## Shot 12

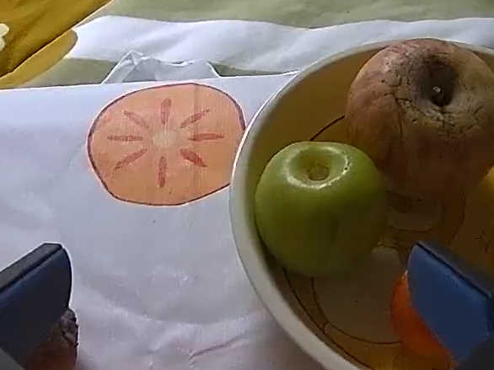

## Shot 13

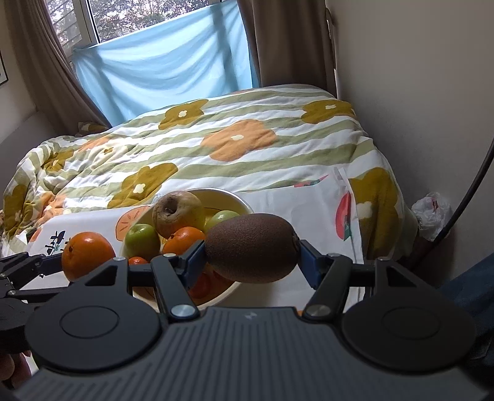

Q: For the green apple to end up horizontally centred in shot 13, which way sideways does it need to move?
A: right
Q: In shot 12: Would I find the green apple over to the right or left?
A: right
